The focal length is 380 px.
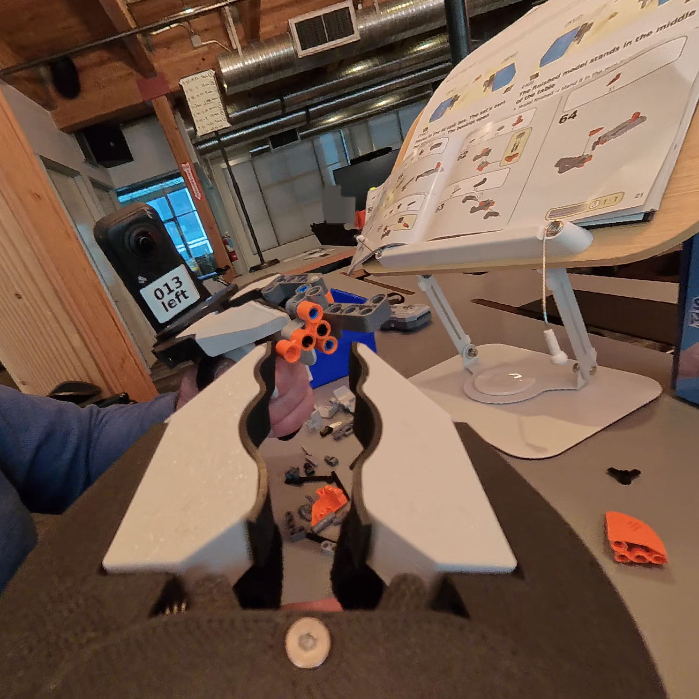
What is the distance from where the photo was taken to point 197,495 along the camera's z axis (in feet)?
0.23

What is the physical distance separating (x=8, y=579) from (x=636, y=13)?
61.1 cm

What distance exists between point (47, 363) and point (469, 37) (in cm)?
122.1

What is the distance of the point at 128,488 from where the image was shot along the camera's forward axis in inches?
2.69

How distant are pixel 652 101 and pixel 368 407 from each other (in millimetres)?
309

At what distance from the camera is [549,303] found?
0.65 metres

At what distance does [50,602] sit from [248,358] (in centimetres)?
7.6

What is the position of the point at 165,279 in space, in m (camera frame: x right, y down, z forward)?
(-0.141, -0.050, 0.276)

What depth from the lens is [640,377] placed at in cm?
39.6

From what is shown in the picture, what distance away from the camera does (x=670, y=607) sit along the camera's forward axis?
0.663 ft

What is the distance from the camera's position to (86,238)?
13.200 ft

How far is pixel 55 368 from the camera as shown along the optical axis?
66.4 cm

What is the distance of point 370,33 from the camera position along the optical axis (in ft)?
14.33

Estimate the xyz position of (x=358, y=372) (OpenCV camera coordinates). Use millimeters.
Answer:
(2, 9, 124)

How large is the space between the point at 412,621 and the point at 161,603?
0.04 m

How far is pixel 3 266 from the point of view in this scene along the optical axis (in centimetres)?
60.6

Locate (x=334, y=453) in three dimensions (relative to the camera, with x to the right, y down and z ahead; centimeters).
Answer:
(-2.0, 11.8, 40.7)

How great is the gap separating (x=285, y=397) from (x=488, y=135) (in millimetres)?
314
